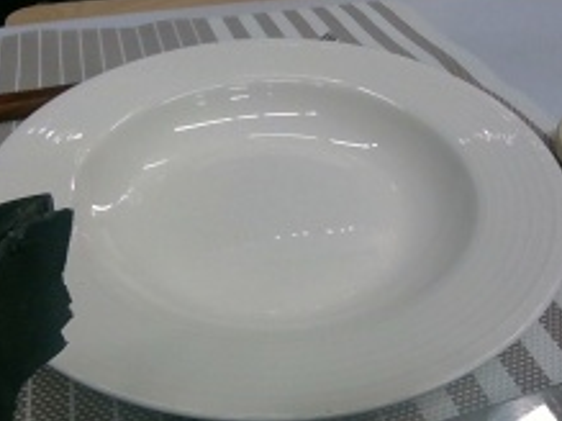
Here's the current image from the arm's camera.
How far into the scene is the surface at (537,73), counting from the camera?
33.9 centimetres
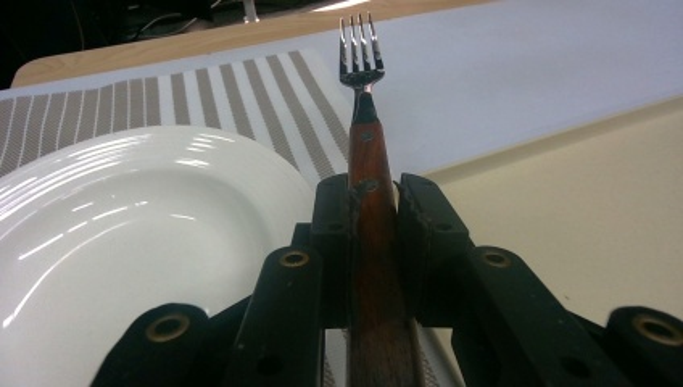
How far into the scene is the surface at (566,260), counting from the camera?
20.0 centimetres
